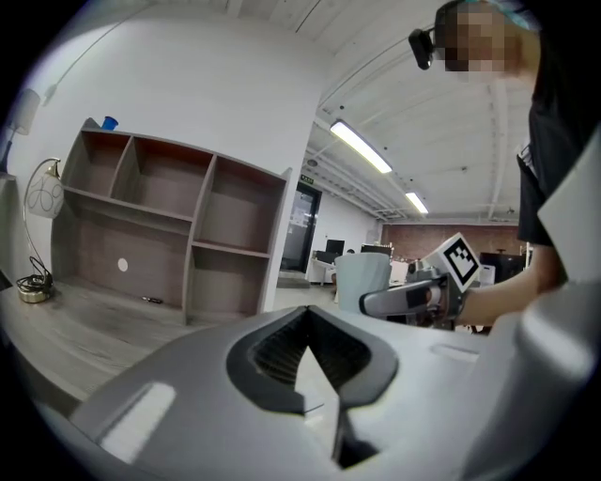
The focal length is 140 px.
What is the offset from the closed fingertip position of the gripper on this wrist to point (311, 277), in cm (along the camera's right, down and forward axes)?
(21.9, 100.3, 377.1)

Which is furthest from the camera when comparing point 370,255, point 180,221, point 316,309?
point 180,221

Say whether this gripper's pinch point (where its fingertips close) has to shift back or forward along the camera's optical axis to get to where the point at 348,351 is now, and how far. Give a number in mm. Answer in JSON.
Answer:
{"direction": "back", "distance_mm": 49}

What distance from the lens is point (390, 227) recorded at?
192.55 inches

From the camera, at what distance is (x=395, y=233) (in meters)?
4.653

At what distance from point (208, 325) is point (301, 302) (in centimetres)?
243.2

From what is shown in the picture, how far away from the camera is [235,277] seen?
52.7 centimetres

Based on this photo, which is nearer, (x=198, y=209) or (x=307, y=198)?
(x=198, y=209)

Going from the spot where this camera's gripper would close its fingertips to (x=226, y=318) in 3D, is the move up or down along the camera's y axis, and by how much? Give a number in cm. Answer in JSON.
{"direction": "down", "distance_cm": 24.6}

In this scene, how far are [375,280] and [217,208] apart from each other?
0.548m

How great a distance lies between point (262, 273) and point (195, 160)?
18.85 inches

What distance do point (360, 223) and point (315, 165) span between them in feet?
9.566

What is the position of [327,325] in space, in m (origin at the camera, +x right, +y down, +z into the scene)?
(0.015, 0.054, 0.081)

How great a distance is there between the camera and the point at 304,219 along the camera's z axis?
3753mm

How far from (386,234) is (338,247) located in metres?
2.990

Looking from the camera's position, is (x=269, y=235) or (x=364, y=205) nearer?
(x=269, y=235)

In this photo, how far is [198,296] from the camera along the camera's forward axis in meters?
0.453

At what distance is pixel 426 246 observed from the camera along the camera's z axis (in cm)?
368.7

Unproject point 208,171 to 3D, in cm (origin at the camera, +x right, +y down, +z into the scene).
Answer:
(-27.9, -20.3, 35.1)

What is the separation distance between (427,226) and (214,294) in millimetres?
5532

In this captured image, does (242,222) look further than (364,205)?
No

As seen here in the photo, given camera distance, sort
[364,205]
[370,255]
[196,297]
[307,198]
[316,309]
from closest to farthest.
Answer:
[316,309] < [370,255] < [196,297] < [307,198] < [364,205]

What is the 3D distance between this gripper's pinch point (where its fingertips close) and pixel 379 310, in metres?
0.079

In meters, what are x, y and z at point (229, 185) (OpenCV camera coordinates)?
(-0.285, -0.211, 0.494)

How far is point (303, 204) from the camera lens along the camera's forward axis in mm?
3711

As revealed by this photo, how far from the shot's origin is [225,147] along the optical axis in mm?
475

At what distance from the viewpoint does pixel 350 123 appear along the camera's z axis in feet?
5.369
